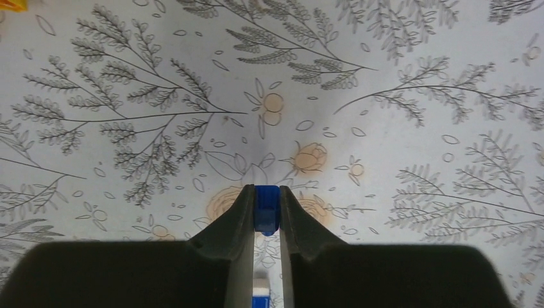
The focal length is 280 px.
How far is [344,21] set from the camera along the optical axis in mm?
135

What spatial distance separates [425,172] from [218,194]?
0.414ft

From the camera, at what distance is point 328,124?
15.3 cm

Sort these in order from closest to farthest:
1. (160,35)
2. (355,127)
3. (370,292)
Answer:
(370,292) → (160,35) → (355,127)

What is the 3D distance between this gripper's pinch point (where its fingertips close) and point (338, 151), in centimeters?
4.6

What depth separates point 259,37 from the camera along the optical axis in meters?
0.136

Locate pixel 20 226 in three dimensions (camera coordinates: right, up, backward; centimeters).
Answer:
(-15.5, -4.2, -16.7)

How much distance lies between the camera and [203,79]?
14.2cm

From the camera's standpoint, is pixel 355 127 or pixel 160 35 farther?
pixel 355 127

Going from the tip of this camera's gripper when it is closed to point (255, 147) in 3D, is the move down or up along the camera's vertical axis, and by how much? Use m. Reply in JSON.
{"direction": "up", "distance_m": 0.024}

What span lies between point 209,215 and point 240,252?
10.8cm

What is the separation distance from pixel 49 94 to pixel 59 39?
2.9cm

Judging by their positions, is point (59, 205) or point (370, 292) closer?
point (370, 292)

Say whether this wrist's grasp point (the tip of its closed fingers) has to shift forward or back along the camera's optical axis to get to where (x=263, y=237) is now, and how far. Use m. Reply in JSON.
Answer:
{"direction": "forward", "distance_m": 0.029}

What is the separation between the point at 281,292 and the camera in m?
0.196

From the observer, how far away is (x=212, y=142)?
154 mm

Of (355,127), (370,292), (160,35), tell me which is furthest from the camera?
(355,127)

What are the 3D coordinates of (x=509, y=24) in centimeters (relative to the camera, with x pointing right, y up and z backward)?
(12.0, 6.8, -13.9)

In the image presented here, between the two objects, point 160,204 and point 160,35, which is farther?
point 160,204

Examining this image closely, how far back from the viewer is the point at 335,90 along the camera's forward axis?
147 millimetres

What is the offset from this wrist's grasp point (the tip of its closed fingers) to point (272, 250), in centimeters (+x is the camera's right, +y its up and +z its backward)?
(0.1, -4.3, -3.3)

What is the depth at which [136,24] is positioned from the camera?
131mm

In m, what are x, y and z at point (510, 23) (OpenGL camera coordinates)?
(0.120, 0.068, -0.139)

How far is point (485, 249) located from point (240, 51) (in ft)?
0.686

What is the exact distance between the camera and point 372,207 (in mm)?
174

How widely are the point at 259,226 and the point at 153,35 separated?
0.105m

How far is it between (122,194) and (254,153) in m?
0.083
